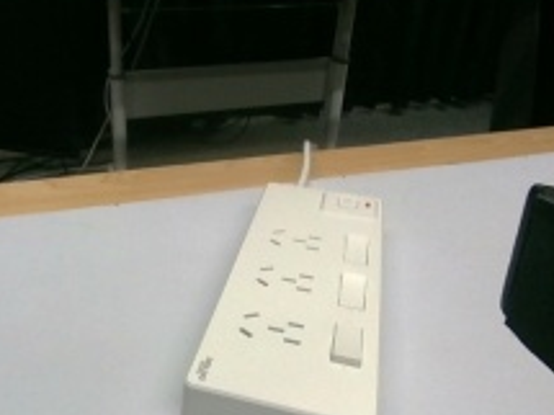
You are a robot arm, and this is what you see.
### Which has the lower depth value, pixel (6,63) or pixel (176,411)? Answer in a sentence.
Pixel (176,411) is closer to the camera.

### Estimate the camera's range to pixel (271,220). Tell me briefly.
Maybe 15.1 inches.

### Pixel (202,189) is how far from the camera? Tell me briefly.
19.6 inches.

